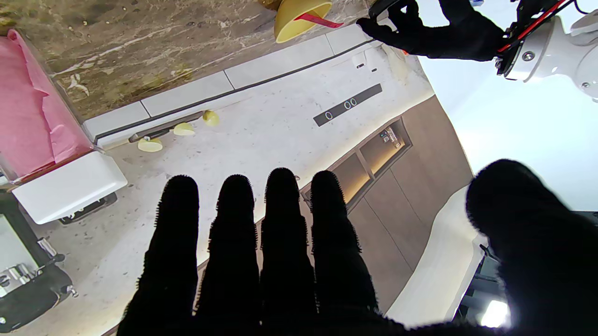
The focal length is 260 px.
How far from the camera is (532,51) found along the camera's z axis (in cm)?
29.0

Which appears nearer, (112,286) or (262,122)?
(112,286)

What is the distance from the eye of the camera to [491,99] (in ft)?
3.23

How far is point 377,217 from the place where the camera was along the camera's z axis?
0.85 meters

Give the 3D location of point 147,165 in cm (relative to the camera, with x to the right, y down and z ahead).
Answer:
(-31.0, -0.2, 55.2)

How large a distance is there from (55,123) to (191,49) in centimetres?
24.0

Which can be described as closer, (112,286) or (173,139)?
(112,286)

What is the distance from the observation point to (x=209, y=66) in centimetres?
49.0

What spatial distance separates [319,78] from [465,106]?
26.11 inches

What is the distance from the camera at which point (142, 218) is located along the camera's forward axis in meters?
0.53

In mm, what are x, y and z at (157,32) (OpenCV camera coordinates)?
(-152, -154, 290)

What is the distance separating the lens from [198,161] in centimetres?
61.0

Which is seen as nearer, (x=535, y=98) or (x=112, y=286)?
(x=112, y=286)

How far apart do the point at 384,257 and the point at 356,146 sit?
37.8cm

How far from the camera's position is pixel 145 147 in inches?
21.86

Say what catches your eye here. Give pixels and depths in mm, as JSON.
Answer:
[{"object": "yellow bowl", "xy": [299, 19], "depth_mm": 396}, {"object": "pink container", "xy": [28, 112], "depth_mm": 181}]

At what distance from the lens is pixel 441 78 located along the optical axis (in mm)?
1064

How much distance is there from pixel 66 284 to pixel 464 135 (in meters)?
1.40
